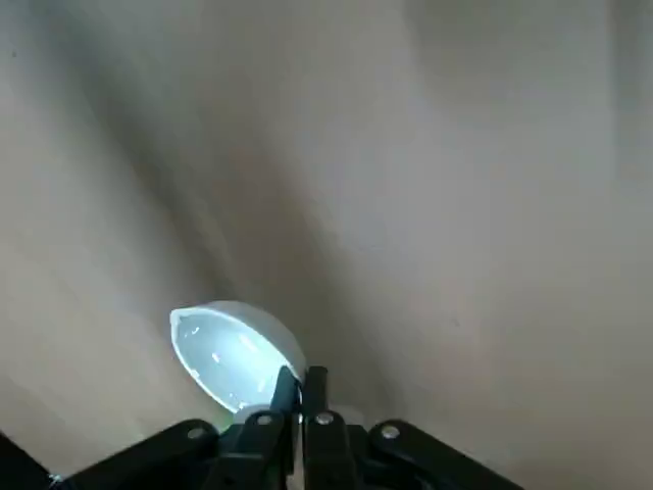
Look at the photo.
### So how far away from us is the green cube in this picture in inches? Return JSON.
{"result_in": null}

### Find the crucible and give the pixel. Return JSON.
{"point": [227, 356]}

